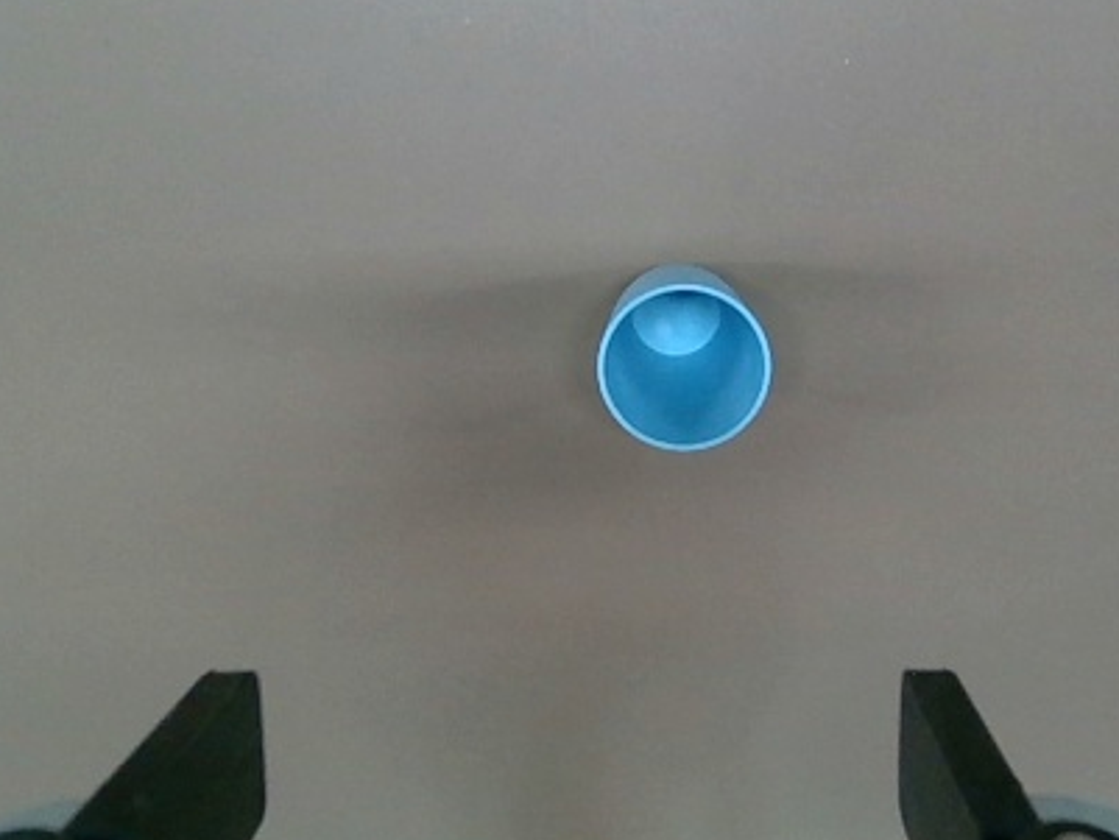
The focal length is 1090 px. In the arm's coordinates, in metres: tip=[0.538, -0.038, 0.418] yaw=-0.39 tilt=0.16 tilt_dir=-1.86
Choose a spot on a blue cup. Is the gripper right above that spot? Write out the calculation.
Blue cup: pixel (685, 364)
Spot straight below the gripper: (618, 206)
Error right in the picture ≈ 0.033 m
Error up in the picture ≈ -0.083 m
Picture right, in the arm's axes = (cos(yaw), sin(yaw)) = (cos(-0.39), sin(-0.39)) = (0.925, -0.380)
Picture up, in the arm's axes = (-sin(yaw), cos(yaw)) = (0.380, 0.925)
Move = error right × picture right + error up × picture up = 0.033 × (0.925, -0.380) + (-0.083) × (0.380, 0.925) = (-0.001, -0.089) m
Target = tip + move = (0.538, -0.038) + (-0.001, -0.089) = (0.537, -0.127) m
Distance to move = √((-0.001)² + (-0.089)²) = 0.089 m
Lined up (within 0.02 m)? 0.089 ≥ 0.02, so no
